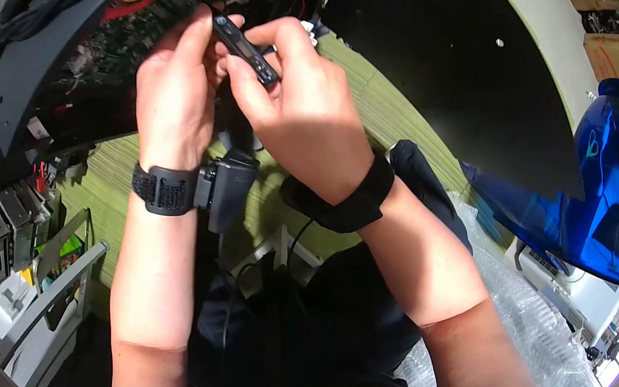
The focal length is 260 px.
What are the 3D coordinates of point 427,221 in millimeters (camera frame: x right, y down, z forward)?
(98, 22, 195)

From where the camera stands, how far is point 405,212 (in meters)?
0.179

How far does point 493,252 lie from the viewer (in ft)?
1.731

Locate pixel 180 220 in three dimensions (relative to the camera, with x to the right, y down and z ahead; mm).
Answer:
(-99, 20, 179)

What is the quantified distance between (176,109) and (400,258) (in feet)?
0.637

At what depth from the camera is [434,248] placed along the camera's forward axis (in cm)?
18.9

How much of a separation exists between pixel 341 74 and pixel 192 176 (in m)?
0.123

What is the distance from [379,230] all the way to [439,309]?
4.59 inches

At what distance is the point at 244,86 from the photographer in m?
0.156

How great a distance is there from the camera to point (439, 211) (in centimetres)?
30.8

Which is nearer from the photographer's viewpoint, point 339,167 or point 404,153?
point 339,167

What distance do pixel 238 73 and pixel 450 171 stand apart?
0.814m

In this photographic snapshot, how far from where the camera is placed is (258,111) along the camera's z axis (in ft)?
0.513

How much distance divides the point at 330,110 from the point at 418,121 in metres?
0.685

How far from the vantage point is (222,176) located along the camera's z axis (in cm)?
18.0

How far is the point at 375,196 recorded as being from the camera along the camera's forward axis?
166 mm

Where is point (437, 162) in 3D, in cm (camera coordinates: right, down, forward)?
(41.7, -10.3, 75.7)

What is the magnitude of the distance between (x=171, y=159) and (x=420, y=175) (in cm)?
34.3

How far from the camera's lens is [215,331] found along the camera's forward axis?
0.988 ft
